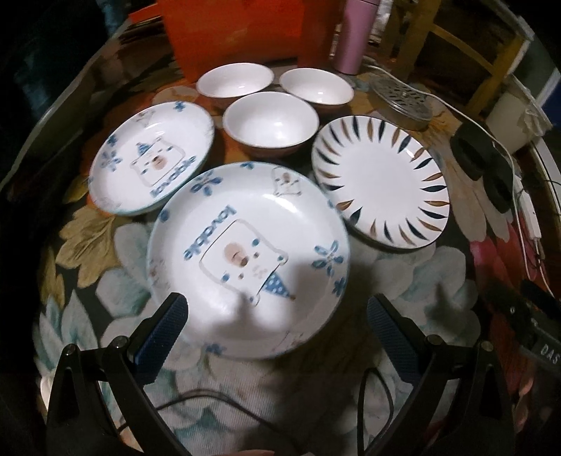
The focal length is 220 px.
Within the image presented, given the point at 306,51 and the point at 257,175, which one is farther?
the point at 306,51

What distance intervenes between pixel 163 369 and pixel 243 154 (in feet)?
0.891

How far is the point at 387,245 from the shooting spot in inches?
7.90

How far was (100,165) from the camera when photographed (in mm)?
217

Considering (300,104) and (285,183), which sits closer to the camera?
(285,183)

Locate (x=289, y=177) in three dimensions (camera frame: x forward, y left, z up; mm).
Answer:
(214, -10, 57)

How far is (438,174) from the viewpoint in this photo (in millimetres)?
241

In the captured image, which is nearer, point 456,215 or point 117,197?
point 117,197

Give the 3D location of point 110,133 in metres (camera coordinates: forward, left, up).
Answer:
(0.274, 0.311, 0.185)

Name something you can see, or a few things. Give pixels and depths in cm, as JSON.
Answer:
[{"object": "leaf-rimmed plate", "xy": [382, 182], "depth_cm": 25.7}, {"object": "rug", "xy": [105, 288], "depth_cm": 19.1}, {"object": "large bear plate", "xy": [249, 260], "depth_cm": 20.8}, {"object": "small bear plate", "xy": [154, 154], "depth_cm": 24.8}]

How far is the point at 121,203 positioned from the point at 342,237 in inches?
10.18

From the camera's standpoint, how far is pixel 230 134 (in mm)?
212

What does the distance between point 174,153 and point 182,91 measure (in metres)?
0.185

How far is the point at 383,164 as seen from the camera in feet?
0.882

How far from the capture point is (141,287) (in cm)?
19.6

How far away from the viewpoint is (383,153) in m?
0.275

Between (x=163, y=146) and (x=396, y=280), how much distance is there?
34.4cm

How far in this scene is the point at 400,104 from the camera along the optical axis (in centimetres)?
28.1
